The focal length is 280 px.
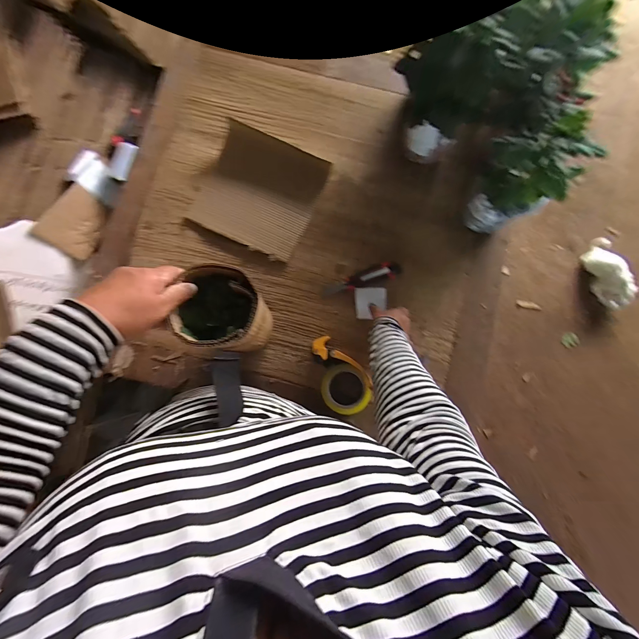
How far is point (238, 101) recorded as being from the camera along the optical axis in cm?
75.0

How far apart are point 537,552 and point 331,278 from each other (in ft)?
1.90

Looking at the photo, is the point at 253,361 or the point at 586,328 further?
the point at 586,328

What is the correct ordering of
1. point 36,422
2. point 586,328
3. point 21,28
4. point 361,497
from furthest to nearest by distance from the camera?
1. point 586,328
2. point 21,28
3. point 36,422
4. point 361,497

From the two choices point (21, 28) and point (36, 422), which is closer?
point (36, 422)

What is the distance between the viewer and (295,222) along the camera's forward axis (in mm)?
704

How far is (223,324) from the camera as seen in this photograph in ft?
1.29

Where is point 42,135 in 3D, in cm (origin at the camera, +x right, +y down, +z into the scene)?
(-63.6, -42.3, 64.0)

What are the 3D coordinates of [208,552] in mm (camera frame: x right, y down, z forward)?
(-55, 116, 138)

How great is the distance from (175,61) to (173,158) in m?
0.25

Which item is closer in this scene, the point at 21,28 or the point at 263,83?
the point at 21,28

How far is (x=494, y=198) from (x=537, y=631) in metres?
0.67

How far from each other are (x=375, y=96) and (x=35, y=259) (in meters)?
0.93

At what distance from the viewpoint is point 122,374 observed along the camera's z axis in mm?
679

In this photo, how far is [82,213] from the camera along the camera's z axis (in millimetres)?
714

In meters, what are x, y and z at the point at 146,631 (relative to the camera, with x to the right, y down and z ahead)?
(-0.069, 0.125, 0.112)

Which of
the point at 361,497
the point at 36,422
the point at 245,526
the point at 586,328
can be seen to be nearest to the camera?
the point at 245,526

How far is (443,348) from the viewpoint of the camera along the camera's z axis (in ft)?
2.22

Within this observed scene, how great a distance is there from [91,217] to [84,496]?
2.689 ft

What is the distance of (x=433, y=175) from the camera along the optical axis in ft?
2.35

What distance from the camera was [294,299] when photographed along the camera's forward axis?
0.69 meters

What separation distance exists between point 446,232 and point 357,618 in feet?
2.47

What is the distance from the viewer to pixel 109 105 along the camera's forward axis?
72.8 cm
